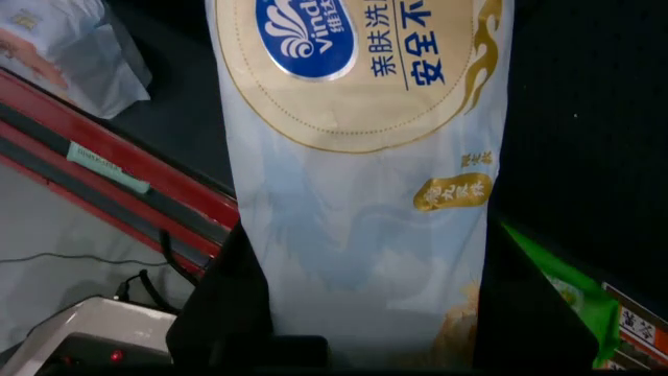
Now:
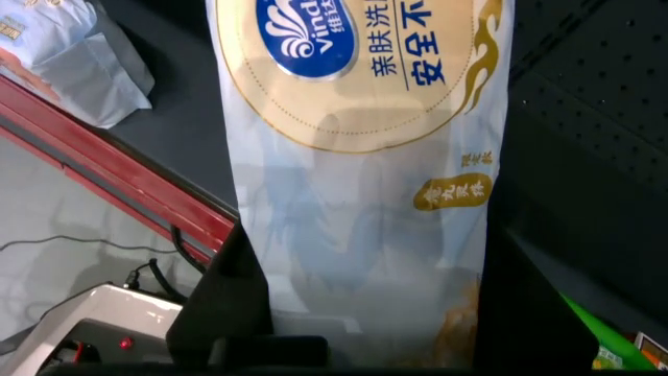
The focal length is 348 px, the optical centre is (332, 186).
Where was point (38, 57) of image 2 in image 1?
[52, 45]
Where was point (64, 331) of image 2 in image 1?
[52, 346]
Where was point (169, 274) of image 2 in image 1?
[160, 286]
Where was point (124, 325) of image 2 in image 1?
[115, 337]
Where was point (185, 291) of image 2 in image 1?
[176, 303]
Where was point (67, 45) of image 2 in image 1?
[77, 35]
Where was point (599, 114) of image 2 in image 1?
[557, 95]
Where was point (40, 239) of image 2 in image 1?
[24, 257]
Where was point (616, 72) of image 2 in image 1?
[566, 55]
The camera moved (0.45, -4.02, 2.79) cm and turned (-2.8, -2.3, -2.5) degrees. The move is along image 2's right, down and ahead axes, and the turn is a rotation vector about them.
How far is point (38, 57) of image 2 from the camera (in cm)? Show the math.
In image 1: (52, 45)
Lens distortion: small
With the camera's turn undone = (52, 45) rotated by (2.8, 2.3, 2.5) degrees = (75, 18)
Parallax in y = 18 − 57 = -39 px
Pixels from centre = 18 − 186 = -168 px
Depth = (focal length × move down − pixels from centre × move ahead) / parallax = (348 × (-4.02) − (-168) × 2.79) / (-39) = (-1398.96 − (-468.72)) / (-39) = -930.24 / (-39) = 23.9 cm
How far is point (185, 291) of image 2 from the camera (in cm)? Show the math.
In image 1: (176, 303)
Lens distortion: small
With the camera's turn undone = (176, 303) rotated by (2.8, 2.3, 2.5) degrees = (190, 276)
Parallax in y = 276 − 291 = -15 px
Pixels from centre = 276 − 186 = 90 px
Depth = (focal length × move down − pixels from centre × move ahead) / parallax = (348 × (-4.02) − 90 × 2.79) / (-15) = (-1398.96 − 251.1) / (-15) = -1650.06 / (-15) = 110.0 cm
